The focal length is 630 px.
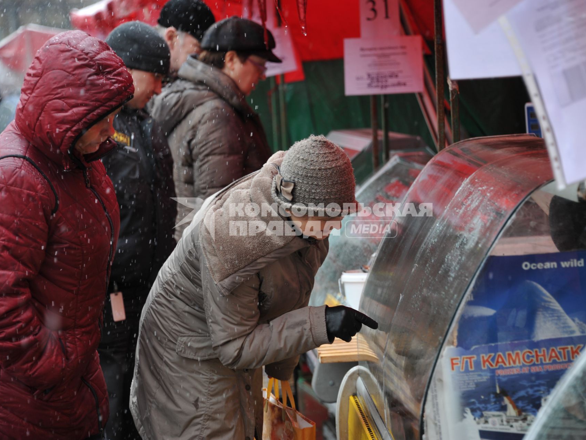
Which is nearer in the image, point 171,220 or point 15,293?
point 15,293

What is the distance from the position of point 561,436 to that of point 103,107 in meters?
1.50

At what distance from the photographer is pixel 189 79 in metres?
3.58

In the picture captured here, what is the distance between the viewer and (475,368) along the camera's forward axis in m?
1.64

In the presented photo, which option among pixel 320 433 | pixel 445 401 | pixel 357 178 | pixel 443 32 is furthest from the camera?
pixel 357 178

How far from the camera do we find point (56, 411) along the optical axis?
79.6 inches

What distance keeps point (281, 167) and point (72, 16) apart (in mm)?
5286

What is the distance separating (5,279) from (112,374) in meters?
1.26

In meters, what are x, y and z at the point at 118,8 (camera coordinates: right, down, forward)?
(-1.55, -1.88, 5.58)

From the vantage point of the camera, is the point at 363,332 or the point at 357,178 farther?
the point at 357,178

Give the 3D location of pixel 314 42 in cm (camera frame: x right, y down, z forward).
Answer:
(24, -192, 679)

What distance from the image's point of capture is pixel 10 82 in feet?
21.8

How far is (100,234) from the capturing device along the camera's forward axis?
81.4 inches

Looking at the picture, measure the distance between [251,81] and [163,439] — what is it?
2.11 metres

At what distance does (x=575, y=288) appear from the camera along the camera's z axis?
1.66 metres

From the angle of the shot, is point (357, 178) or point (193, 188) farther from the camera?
point (357, 178)

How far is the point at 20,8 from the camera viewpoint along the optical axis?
13123 millimetres

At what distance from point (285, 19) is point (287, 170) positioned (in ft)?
4.07

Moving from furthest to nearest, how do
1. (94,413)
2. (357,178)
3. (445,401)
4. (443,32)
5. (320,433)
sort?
(357,178) > (320,433) > (443,32) > (94,413) > (445,401)

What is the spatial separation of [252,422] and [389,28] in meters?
3.08

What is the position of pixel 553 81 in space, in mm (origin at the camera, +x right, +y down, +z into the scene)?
(443, -235, 1062)

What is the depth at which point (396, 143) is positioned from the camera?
510 centimetres

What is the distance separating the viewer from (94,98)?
1.87 m
